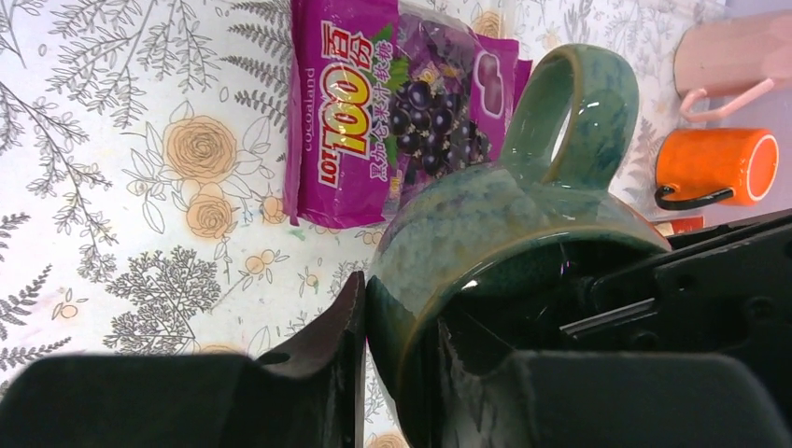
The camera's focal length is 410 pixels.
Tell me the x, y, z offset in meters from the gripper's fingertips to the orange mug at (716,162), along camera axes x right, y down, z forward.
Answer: 0.337, -0.088, 0.274
